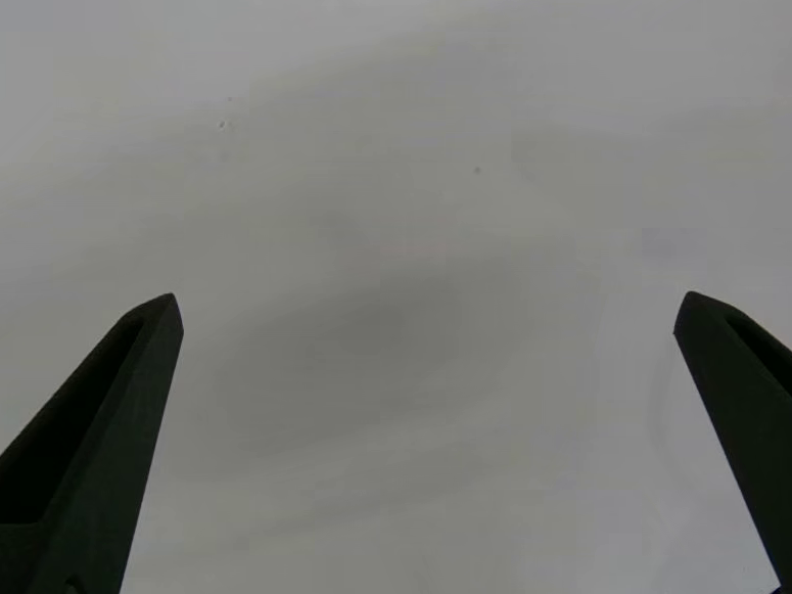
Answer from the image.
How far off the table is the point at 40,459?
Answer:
16.9 centimetres
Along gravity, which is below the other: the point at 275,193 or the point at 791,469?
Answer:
the point at 275,193
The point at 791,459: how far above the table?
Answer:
16.8 centimetres
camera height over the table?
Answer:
24.3 centimetres
